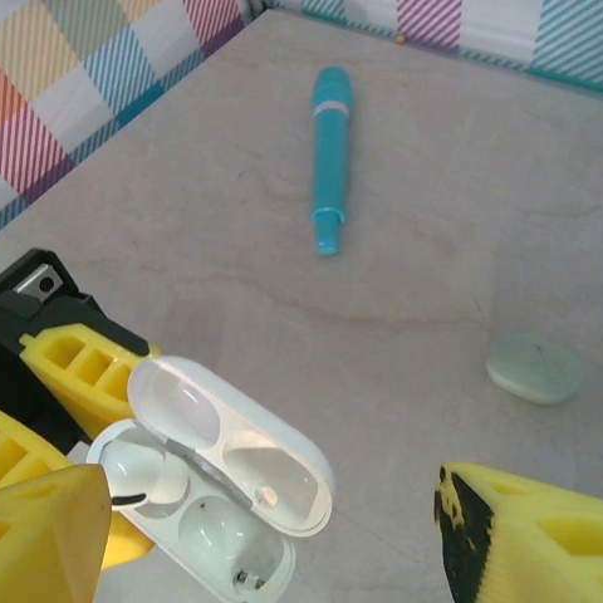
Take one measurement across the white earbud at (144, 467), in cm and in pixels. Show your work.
Real size ≈ 1.4 cm
Endpoints: (144, 446), (144, 503)
Size in pixels = 503 − 446 = 57 px
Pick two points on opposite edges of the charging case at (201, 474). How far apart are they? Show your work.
Real size ≈ 5.2 cm
Endpoints: (122, 420), (292, 538)
Size in pixels = √((292 − 122)² + (538 − 420)²) = 207 px
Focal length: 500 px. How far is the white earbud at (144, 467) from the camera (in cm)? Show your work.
Distance from the camera = focal length × real size / size in pixels = 500 × 1.4 / 57 = 12.3 cm
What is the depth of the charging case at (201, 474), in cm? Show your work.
Distance from the camera = focal length × real size / size in pixels = 500 × 5.2 / 207 = 12.6 cm
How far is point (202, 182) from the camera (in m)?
0.56
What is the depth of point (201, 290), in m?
0.48
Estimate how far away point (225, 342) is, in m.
0.44
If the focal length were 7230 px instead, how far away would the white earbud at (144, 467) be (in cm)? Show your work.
Distance from the camera = focal length × real size / size in pixels = 7230 × 1.4 / 57 = 177.6 cm
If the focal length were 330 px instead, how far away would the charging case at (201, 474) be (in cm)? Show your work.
Distance from the camera = focal length × real size / size in pixels = 330 × 5.2 / 207 = 8.3 cm
